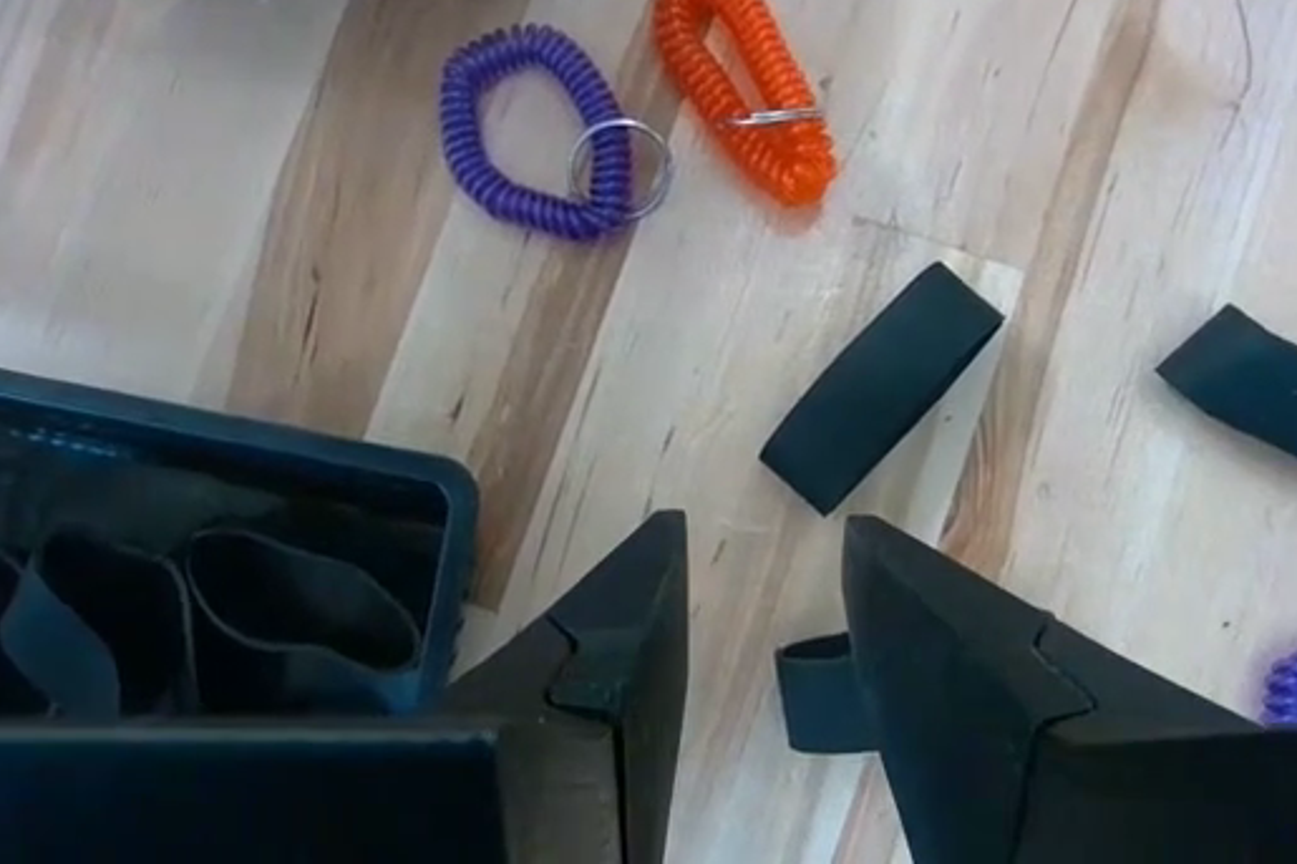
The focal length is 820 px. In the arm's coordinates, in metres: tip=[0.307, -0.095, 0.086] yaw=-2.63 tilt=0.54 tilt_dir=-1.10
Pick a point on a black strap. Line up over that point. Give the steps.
Black strap: pixel (822, 704)
Going straight down, the gripper lands at: (725, 566)
Error right in the image ≈ 0.019 m
Error up in the image ≈ -0.028 m
Image right, in the arm's axes = (cos(yaw), sin(yaw)) = (cos(-2.63), sin(-2.63)) = (-0.872, -0.490)
Image up, in the arm's axes = (-sin(yaw), cos(yaw)) = (0.490, -0.872)
Move = error right × image right + error up × image up = 0.019 × (-0.872, -0.490) + (-0.028) × (0.490, -0.872) = (-0.030, 0.015) m
Target = tip + move = (0.307, -0.095) + (-0.030, 0.015) = (0.277, -0.080) m
Distance to move = √((-0.030)² + 0.015²) = 0.034 m
Lined up already (within 0.02 m)? 0.034 ≥ 0.02, so no
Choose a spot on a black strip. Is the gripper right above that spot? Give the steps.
Black strip: pixel (1280, 394)
Going straight down, the gripper lands at: (725, 566)
Error right in the image ≈ 0.110 m
Error up in the image ≈ 0.032 m
Image right, in the arm's axes = (cos(yaw), sin(yaw)) = (cos(-2.63), sin(-2.63)) = (-0.872, -0.490)
Image up, in the arm's axes = (-sin(yaw), cos(yaw)) = (0.490, -0.872)
Move = error right × image right + error up × image up = 0.110 × (-0.872, -0.490) + 0.032 × (0.490, -0.872) = (-0.080, -0.082) m
Target = tip + move = (0.307, -0.095) + (-0.080, -0.082) = (0.227, -0.177) m
Distance to move = √((-0.080)² + (-0.082)²) = 0.115 m
Lined up (within 0.02 m)? 0.115 ≥ 0.02, so no
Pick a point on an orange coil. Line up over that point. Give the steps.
Orange coil: pixel (784, 157)
Going straight down, the gripper lands at: (725, 566)
Error right in the image ≈ 0.012 m
Error up in the image ≈ 0.087 m
Image right, in the arm's axes = (cos(yaw), sin(yaw)) = (cos(-2.63), sin(-2.63)) = (-0.872, -0.490)
Image up, in the arm's axes = (-sin(yaw), cos(yaw)) = (0.490, -0.872)
Move = error right × image right + error up × image up = 0.012 × (-0.872, -0.490) + 0.087 × (0.490, -0.872) = (0.032, -0.082) m
Target = tip + move = (0.307, -0.095) + (0.032, -0.082) = (0.339, -0.177) m
Distance to move = √(0.032² + (-0.082)²) = 0.088 m
Lined up already (within 0.02 m)? 0.088 ≥ 0.02, so no
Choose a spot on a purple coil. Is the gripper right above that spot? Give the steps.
Purple coil: pixel (515, 49)
Going straight down, the gripper lands at: (725, 566)
Error right in the image ≈ -0.048 m
Error up in the image ≈ 0.119 m
Image right, in the arm's axes = (cos(yaw), sin(yaw)) = (cos(-2.63), sin(-2.63)) = (-0.872, -0.490)
Image up, in the arm's axes = (-sin(yaw), cos(yaw)) = (0.490, -0.872)
Move = error right × image right + error up × image up = -0.048 × (-0.872, -0.490) + 0.119 × (0.490, -0.872) = (0.100, -0.080) m
Target = tip + move = (0.307, -0.095) + (0.100, -0.080) = (0.407, -0.175) m
Distance to move = √(0.100² + (-0.080)²) = 0.128 m
Lined up (within 0.02 m)? 0.128 ≥ 0.02, so no
